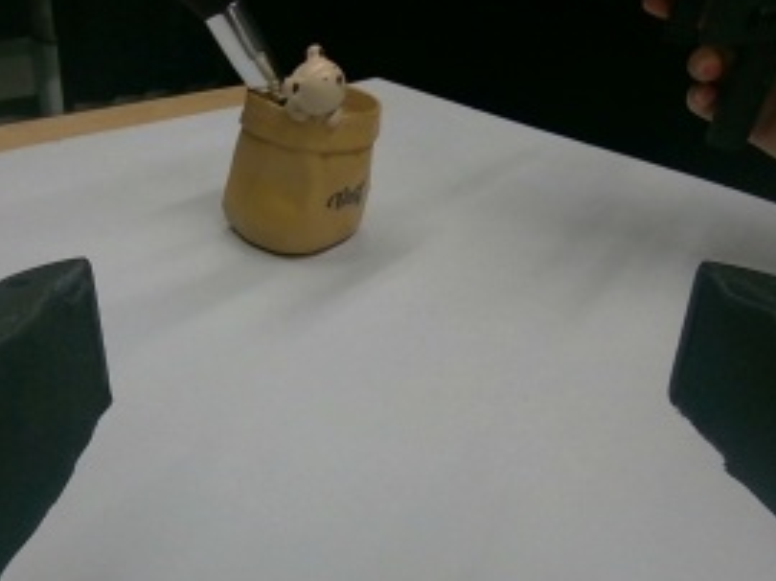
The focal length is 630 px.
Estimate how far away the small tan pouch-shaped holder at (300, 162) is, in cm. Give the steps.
Real size ≈ 7.5 cm
Edges: (233, 157), (369, 179)
Apparent size = sqrt((369 - 233)^2 + (179 - 157)^2) = 138 px
Depth = focal length * real size / apparent size = 630 * 7.5 / 138 = 34.2 cm
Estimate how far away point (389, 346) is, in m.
0.29
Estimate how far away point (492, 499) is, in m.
0.22
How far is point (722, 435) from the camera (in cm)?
8.2
